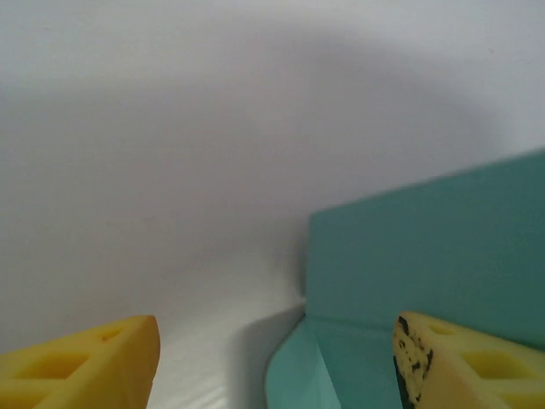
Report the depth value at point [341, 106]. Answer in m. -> 0.174
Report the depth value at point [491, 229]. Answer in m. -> 0.080
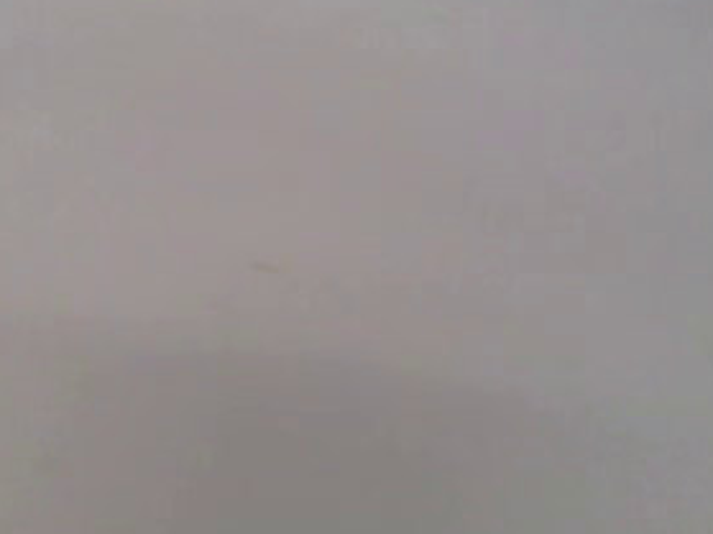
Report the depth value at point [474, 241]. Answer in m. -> 0.369
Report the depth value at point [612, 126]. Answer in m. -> 0.425
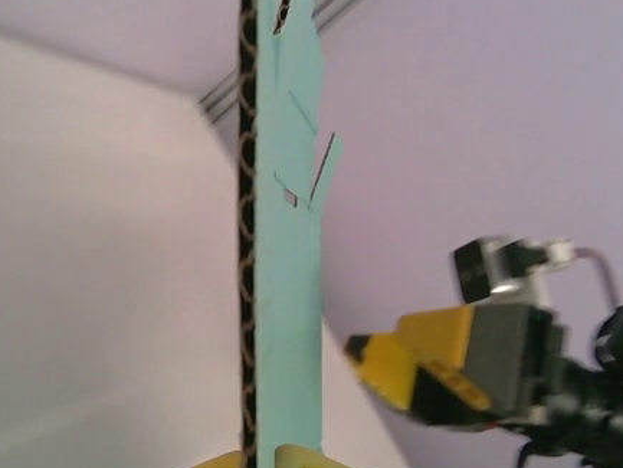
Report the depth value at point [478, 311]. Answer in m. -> 0.316
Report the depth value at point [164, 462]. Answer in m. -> 0.378
